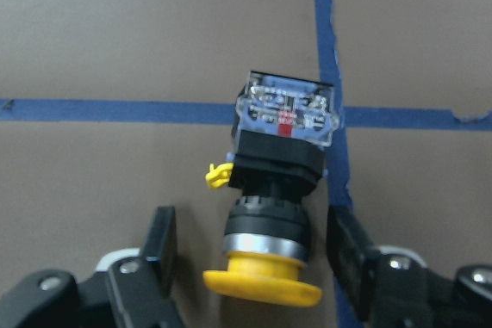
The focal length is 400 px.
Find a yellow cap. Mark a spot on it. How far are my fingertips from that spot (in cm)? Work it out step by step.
Where the fingertips would meet: pixel (251, 228), depth: about 15.9 cm
Yellow cap: pixel (257, 276), depth: about 12.2 cm
Forward = object depth - fingertip depth = 12.2 - 15.9 = -3.7 cm
Right of the fingertips: about -0.1 cm
Down from the fingertips: about 0.5 cm
Total distance = sqrt(forward^2 + right^2 + down^2) = sqrt((-3.7)^2 + (-0.1)^2 + 0.5^2) = 3.7 cm
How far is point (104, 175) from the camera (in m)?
0.161
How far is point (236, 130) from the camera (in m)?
0.148
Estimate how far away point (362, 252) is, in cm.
11.8
